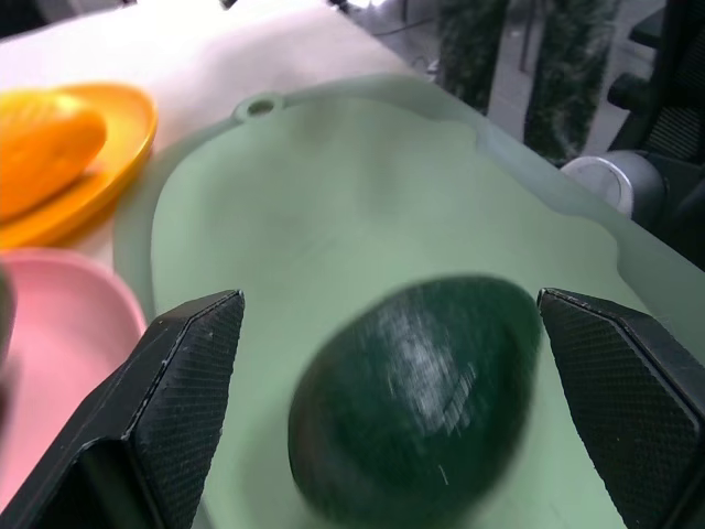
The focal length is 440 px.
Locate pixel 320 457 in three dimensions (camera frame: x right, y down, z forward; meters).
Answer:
(-0.007, 0.042, 0.095)

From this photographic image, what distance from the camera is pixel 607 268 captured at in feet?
0.55

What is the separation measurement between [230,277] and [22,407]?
0.09 m

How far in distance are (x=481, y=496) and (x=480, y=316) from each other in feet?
0.13

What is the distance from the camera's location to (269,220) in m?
0.21

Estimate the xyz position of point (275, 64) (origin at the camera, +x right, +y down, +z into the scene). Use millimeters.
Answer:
(-61, -161, 344)

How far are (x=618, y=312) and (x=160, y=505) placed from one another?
0.08 m

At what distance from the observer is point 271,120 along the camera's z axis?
275mm

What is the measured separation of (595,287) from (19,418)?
0.729ft

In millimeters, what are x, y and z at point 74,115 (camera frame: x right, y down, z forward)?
(-160, -87, 246)

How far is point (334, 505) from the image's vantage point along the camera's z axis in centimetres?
9.3

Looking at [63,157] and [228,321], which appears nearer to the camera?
[228,321]

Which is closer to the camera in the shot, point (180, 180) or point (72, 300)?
point (72, 300)

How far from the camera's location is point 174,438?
0.07m

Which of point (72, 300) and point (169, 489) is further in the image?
point (72, 300)

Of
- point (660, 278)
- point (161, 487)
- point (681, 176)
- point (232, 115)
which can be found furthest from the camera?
point (681, 176)

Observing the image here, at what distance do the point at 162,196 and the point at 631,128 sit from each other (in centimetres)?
63.4

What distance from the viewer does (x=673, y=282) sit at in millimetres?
159

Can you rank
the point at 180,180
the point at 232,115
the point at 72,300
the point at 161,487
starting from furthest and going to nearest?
the point at 232,115, the point at 180,180, the point at 72,300, the point at 161,487

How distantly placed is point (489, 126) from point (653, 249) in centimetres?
11.1

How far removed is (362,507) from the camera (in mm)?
90

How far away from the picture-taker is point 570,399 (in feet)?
0.29

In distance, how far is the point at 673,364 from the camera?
6.4cm
